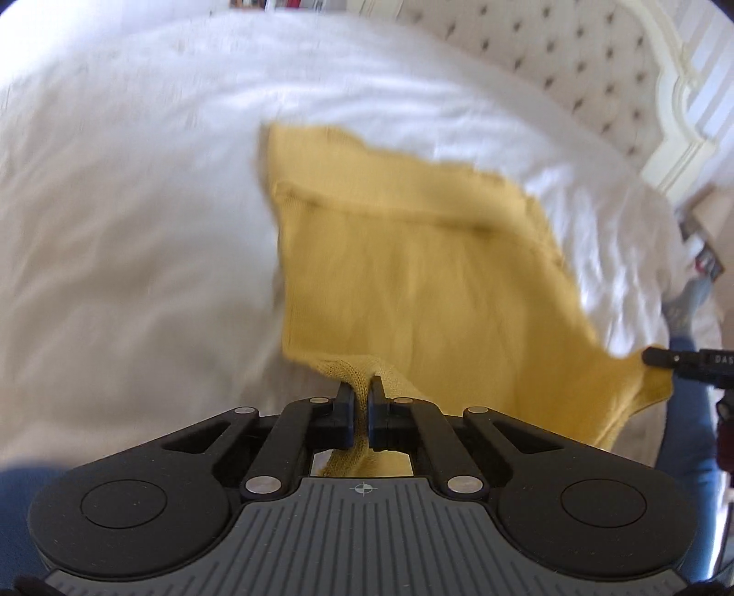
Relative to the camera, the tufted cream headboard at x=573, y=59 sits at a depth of ninety-three centimetres.
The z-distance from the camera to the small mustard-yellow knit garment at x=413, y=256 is thirty-two centimetres.
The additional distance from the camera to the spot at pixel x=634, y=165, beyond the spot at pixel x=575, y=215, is fifty-three centimetres.
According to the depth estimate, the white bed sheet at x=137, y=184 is twenty-five centimetres from the camera.
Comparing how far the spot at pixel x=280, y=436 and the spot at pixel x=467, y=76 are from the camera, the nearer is the spot at pixel x=280, y=436.
